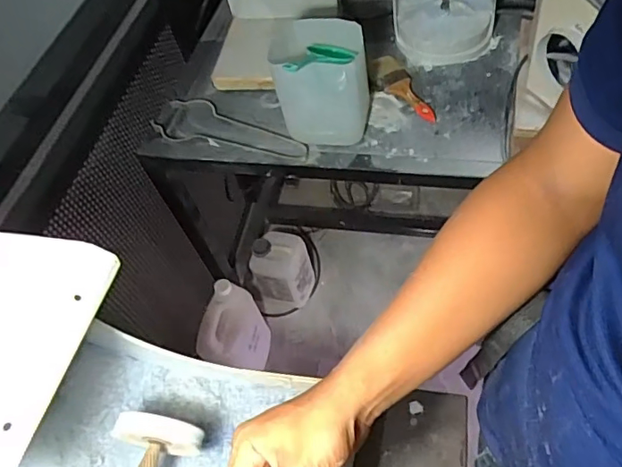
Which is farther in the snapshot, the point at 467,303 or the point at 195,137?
the point at 195,137

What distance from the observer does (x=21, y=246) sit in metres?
0.47

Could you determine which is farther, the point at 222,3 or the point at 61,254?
the point at 222,3

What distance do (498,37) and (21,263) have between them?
955mm

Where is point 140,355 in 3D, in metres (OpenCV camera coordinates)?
(-0.213, 0.154, 0.709)

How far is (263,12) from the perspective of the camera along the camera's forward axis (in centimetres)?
115.1

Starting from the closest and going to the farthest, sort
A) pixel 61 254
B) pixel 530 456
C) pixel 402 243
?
pixel 530 456 < pixel 61 254 < pixel 402 243

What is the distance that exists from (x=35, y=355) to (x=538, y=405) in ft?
1.24

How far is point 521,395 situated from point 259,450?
0.697 ft

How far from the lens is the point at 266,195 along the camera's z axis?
5.622ft

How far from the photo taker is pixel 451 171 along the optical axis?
0.88 m

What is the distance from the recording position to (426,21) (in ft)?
3.42

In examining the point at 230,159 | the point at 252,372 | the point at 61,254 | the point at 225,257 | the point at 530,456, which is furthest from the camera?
the point at 225,257

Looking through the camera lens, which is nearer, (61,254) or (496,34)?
(61,254)

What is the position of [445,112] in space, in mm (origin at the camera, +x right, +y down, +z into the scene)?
(252, -227, 958)

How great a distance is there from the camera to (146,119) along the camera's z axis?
3.415ft

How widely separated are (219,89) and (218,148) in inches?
6.34

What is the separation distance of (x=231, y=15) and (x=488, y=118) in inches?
23.53

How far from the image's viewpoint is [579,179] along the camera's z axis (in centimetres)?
37.3

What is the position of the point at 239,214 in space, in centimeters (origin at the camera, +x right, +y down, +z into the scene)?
(-19.7, -5.5, 150.9)

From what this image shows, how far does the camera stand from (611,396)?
0.30 metres

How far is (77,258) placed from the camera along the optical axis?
462 millimetres

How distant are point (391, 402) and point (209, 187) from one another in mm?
1104
